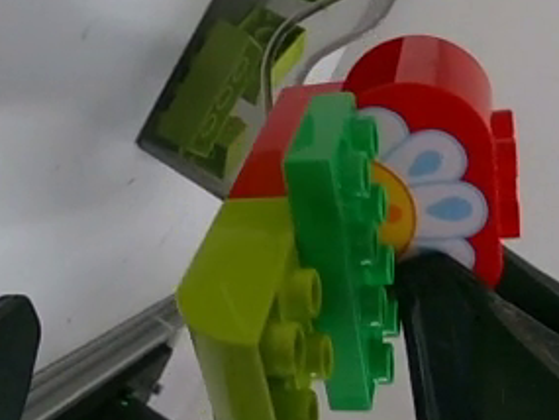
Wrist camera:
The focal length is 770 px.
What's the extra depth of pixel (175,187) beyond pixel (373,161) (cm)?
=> 29.7
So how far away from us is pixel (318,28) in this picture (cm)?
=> 42.9
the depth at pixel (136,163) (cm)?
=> 39.9
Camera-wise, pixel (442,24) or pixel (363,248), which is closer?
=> pixel (363,248)
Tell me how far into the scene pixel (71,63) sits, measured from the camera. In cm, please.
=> 29.1
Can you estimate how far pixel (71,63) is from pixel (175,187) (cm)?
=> 18.5
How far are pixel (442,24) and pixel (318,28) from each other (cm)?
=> 33.1
